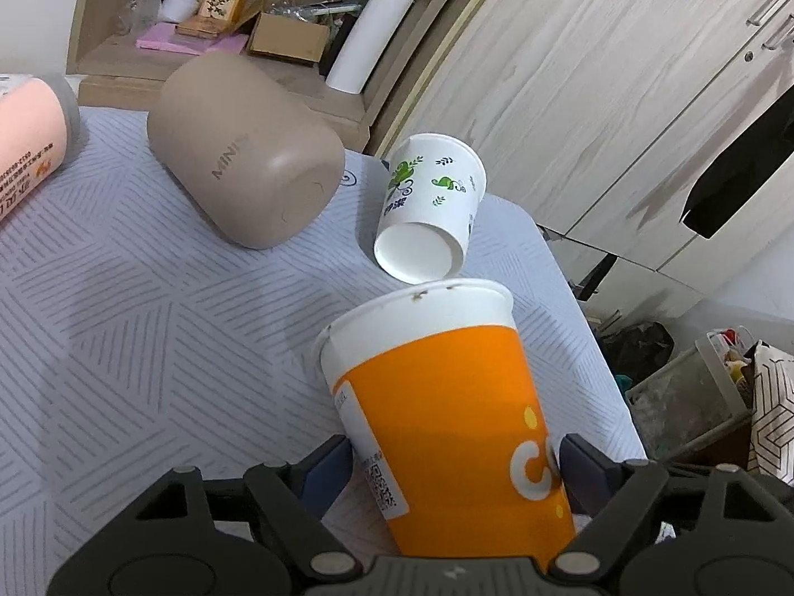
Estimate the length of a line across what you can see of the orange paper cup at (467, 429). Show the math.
True size ≈ 6.3 cm
Endpoints: (360, 459), (541, 410)
Apparent size = √((541 - 360)² + (459 - 410)²) = 188 px
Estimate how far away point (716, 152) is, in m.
0.615
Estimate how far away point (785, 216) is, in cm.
88.0
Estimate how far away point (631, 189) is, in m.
0.676
